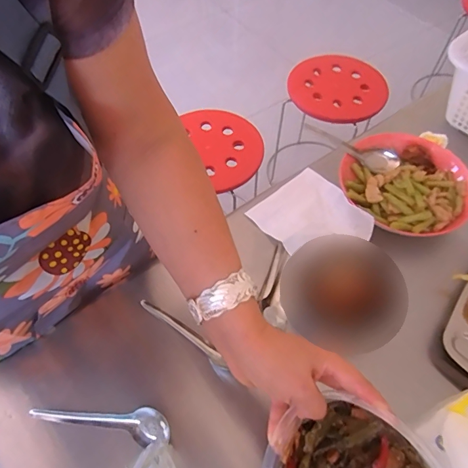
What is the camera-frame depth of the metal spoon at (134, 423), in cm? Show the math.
Edges: (35, 417), (163, 416)
Physical size across the line of sight ≈ 14.7 cm
Apparent size = sqrt((163 - 35)^2 + (417 - 416)^2) = 128 px
Focal length ≈ 390 px
Distance from the camera = focal length * physical size / apparent size = 390 * 14.7 / 128 = 44.8 cm
